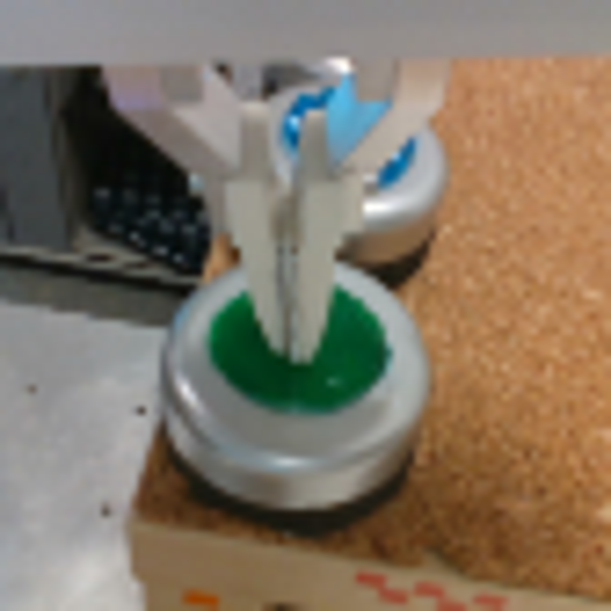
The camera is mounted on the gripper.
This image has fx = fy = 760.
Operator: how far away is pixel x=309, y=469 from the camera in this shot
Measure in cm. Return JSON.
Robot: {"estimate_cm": 17.3}
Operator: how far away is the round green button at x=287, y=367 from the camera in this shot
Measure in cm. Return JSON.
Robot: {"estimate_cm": 18.1}
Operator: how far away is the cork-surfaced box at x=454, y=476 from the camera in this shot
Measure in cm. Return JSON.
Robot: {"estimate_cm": 21.0}
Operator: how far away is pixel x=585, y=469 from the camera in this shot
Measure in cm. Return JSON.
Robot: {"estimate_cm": 21.6}
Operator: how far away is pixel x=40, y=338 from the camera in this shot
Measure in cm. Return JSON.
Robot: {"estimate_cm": 74.2}
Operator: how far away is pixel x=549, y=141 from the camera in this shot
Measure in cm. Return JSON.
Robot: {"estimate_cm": 31.5}
